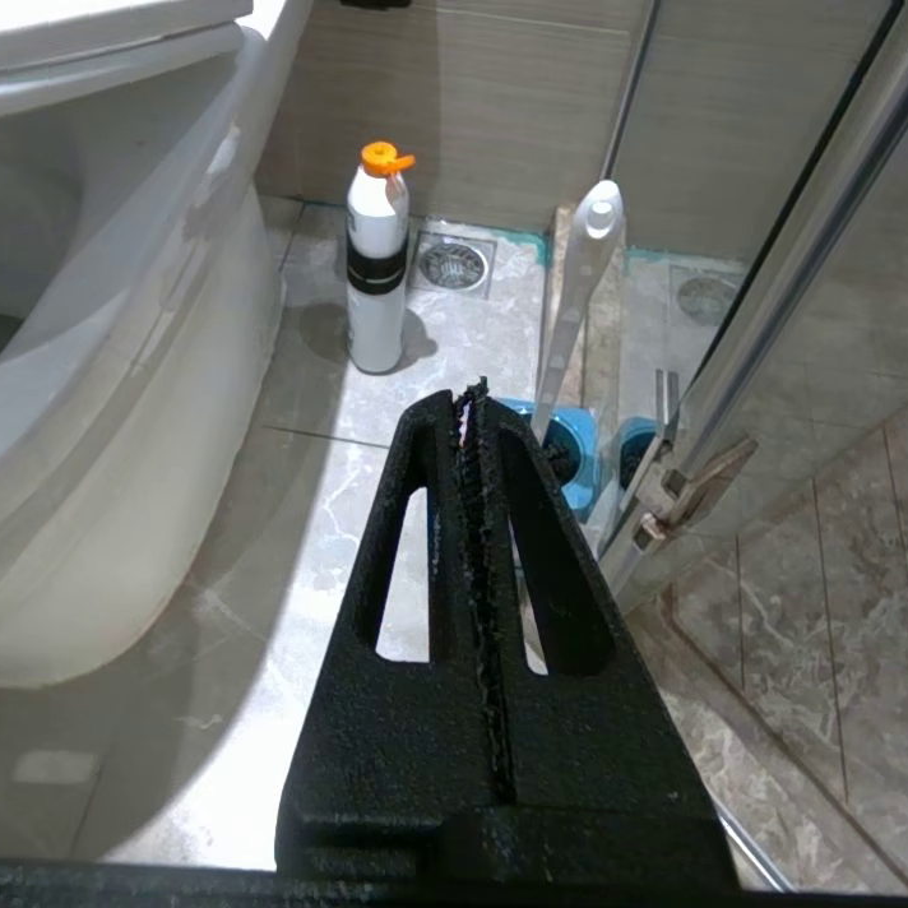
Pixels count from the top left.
estimated width of the cleaner	61 mm
